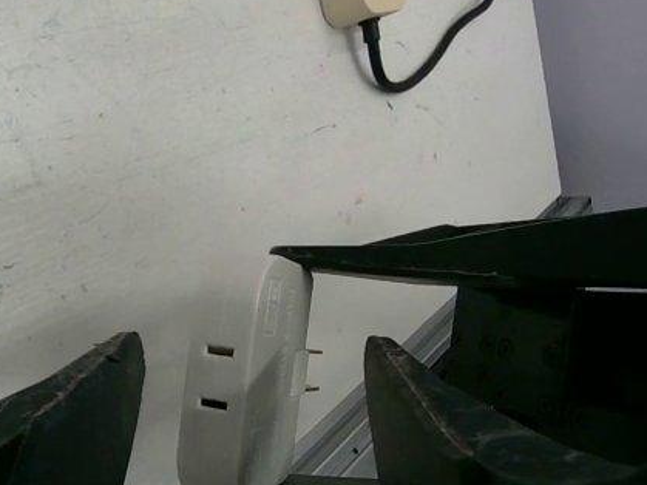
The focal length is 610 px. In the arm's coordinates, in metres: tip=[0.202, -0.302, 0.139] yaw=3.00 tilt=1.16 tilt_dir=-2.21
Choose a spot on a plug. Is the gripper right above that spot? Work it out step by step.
Plug: at (249, 356)
Spot straight below the gripper: (252, 348)
Offset right in the image ≈ -0.002 m
Offset up in the image ≈ -0.001 m
Image right, in the arm's axes = (cos(yaw), sin(yaw)) = (cos(3.00), sin(3.00)) = (-0.990, 0.141)
Image up, in the arm's axes = (-sin(yaw), cos(yaw)) = (-0.141, -0.990)
Move = offset right * image right + offset up * image up = -0.002 * (-0.990, 0.141) + (-0.001) * (-0.141, -0.990) = (0.002, 0.001) m
Target = tip + move = (0.202, -0.302) + (0.002, 0.001) = (0.204, -0.301) m
Distance to move = sqrt(0.002^2 + 0.001^2) = 0.002 m
Lined up (within 0.02 m)? 0.002 < 0.02, so yes
